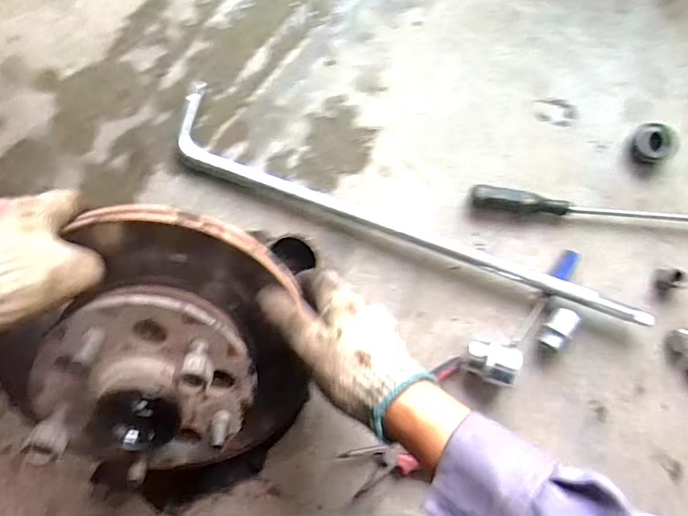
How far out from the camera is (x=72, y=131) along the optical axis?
1.691ft

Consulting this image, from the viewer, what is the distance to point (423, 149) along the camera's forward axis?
1.733 ft

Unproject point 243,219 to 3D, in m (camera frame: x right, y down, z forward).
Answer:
(-0.104, -0.039, 0.511)

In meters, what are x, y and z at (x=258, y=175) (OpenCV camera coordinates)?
(-0.089, -0.086, 0.515)

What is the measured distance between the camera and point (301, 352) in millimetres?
348

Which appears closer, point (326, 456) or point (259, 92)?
point (326, 456)

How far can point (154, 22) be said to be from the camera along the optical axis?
0.532 metres

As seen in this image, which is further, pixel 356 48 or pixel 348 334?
pixel 356 48

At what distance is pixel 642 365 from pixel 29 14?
73.5cm

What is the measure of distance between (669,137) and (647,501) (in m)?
0.367

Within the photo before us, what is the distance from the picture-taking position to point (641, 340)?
19.99 inches

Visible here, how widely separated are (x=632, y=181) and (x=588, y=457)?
11.34 inches

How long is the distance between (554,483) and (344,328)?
0.515 feet

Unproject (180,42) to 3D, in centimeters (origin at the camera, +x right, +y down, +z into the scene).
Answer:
(-17.5, -23.0, 53.1)

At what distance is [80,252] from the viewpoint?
0.317m

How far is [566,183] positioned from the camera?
520 mm

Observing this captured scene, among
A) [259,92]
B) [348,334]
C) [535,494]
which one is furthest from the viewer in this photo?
[259,92]

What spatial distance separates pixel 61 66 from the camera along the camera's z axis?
0.521m

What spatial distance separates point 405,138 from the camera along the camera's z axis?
0.531m

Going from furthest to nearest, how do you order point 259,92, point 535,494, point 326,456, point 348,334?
point 259,92
point 326,456
point 348,334
point 535,494

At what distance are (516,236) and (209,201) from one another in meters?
0.316

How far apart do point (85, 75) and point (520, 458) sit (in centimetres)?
53.7
